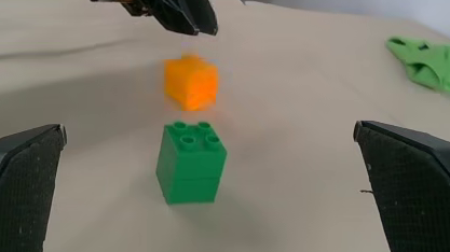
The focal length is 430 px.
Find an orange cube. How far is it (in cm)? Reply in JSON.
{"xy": [190, 75], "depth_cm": 35.0}
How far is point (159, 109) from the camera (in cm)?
35.9
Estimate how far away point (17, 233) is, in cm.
7.4
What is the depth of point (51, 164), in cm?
9.0
